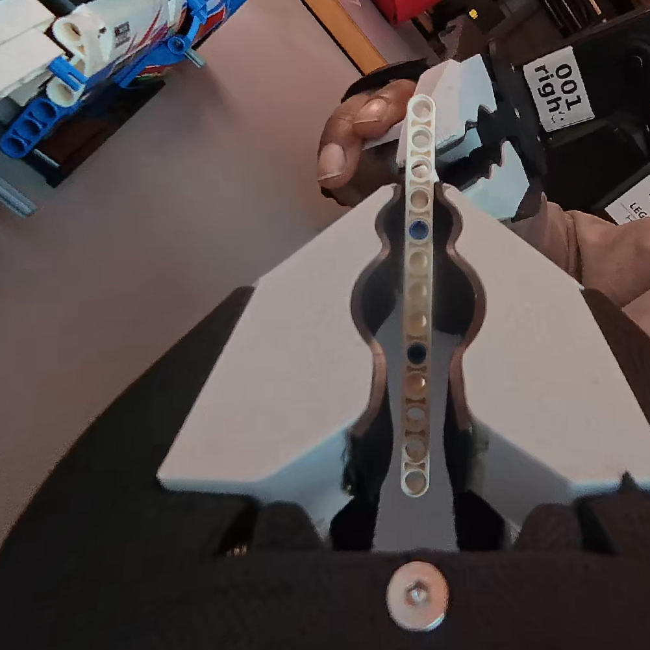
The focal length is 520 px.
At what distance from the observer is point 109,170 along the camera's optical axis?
19.9cm

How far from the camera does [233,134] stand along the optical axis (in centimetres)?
28.3

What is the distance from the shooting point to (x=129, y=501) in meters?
0.072

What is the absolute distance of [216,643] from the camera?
55 millimetres

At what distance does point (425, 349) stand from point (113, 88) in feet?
0.554

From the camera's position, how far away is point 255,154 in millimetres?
290

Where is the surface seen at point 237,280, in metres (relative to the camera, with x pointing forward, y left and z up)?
(0.221, 0.032, 0.021)

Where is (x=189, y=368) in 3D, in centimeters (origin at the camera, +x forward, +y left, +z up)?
(8.6, 1.9, -0.5)

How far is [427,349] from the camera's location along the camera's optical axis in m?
0.133

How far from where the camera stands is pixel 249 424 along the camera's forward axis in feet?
0.253

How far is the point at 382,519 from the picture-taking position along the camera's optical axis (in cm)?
21.0

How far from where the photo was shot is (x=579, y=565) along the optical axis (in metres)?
0.054

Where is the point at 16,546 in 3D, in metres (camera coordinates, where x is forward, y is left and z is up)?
(0.070, 0.032, -0.023)
